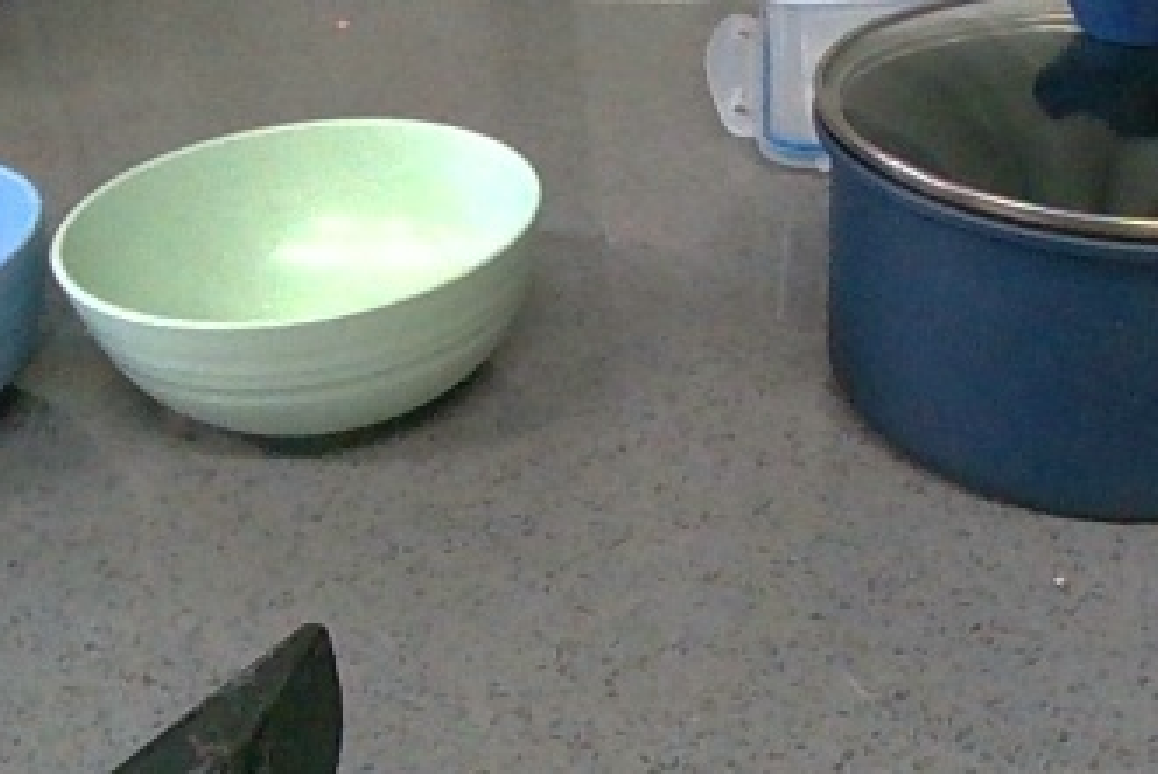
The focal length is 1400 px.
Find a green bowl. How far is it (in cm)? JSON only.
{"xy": [299, 267], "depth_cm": 45.4}
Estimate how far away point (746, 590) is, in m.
0.345
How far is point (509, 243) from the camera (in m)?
0.381
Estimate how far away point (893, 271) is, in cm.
36.3
